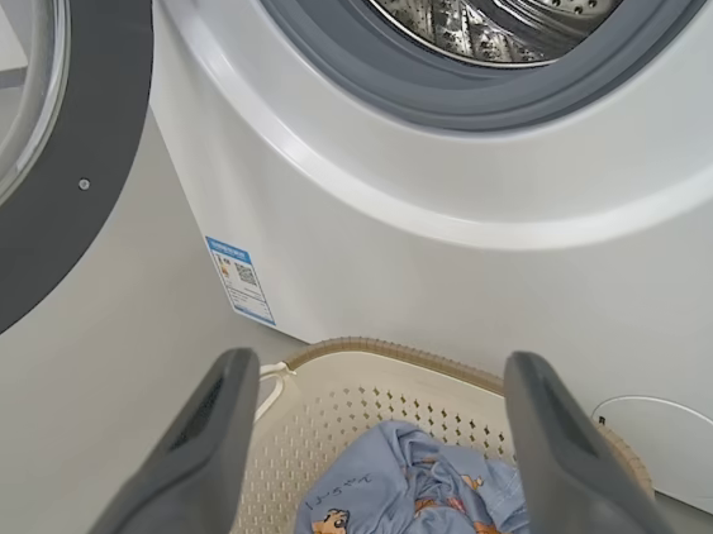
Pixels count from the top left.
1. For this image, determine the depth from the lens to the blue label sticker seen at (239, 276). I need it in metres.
0.657 m
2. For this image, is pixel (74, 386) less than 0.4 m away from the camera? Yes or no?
no
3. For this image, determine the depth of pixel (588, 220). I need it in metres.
0.369 m
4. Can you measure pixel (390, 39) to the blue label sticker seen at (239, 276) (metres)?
0.320 m
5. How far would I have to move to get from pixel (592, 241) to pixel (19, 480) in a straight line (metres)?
0.566 m
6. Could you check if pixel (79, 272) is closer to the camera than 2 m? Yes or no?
yes
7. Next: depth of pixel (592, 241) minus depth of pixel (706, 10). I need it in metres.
0.091 m
